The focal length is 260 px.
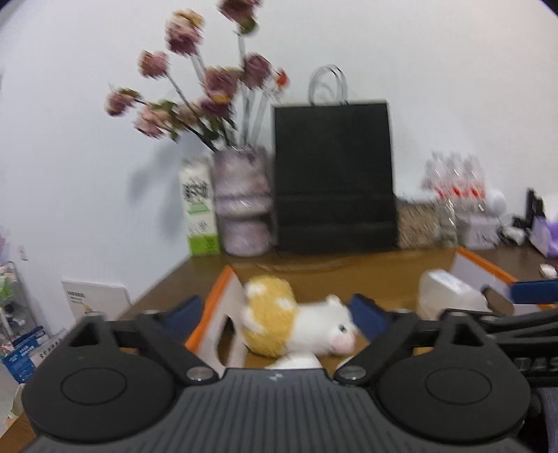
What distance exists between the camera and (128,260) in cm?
78.3

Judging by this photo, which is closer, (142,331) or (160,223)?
(142,331)

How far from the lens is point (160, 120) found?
0.441 meters

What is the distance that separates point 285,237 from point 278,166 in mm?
154

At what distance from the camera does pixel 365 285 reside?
336mm

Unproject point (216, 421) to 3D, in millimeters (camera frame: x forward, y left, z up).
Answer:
(42, 12, -39)

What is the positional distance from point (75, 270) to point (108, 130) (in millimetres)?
600

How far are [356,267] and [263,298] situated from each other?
136 millimetres

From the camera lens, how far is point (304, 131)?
0.518m

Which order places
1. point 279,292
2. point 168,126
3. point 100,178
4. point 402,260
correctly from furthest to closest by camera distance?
point 100,178 → point 168,126 → point 402,260 → point 279,292

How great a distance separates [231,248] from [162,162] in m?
0.337

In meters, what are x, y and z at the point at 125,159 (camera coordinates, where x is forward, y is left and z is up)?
(0.696, 0.474, 0.230)

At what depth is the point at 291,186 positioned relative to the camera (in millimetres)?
547

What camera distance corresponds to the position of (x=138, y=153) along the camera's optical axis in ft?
2.250

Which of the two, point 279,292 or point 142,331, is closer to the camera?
point 142,331

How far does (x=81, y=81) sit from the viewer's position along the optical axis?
63.4 centimetres

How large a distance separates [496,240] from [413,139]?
341mm

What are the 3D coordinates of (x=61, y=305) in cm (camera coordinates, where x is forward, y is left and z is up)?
(91.8, 105.9, -35.8)

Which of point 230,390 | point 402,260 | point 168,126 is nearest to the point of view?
point 230,390

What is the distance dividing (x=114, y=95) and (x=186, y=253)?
485mm

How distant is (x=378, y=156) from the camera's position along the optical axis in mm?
498

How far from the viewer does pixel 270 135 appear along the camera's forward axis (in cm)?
62.3

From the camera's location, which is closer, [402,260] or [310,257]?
[402,260]
